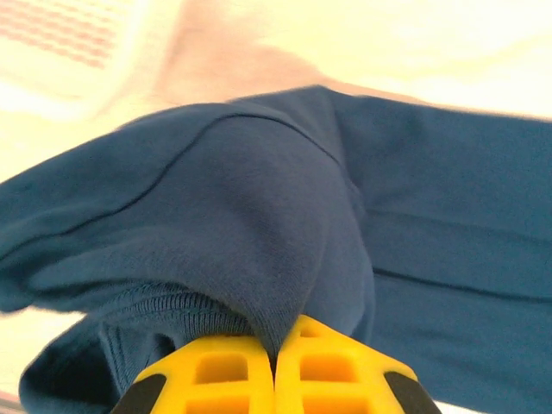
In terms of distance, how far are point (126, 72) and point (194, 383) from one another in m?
0.295

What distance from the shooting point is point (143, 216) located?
0.309ft

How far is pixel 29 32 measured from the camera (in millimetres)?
301

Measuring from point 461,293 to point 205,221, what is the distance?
244mm

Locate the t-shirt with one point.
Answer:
(250,259)

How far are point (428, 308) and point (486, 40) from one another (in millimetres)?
207

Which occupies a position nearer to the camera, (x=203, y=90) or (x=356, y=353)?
(x=356, y=353)

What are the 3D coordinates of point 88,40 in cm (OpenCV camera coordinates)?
(-15.9, -14.7, 29.2)

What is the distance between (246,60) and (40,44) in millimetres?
189

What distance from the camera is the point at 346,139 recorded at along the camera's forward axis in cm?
26.5

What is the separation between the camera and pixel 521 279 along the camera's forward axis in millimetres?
251

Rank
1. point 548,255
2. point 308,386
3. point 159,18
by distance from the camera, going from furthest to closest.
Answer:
point 159,18 > point 548,255 > point 308,386

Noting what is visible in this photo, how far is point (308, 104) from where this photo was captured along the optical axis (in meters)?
0.256

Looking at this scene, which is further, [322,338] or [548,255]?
[548,255]

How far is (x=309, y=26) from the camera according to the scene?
10.59 inches

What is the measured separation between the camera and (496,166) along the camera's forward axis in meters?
0.251

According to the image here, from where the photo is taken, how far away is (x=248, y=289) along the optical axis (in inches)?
2.90

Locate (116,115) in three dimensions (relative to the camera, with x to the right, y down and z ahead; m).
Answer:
(-0.137, -0.082, 0.298)
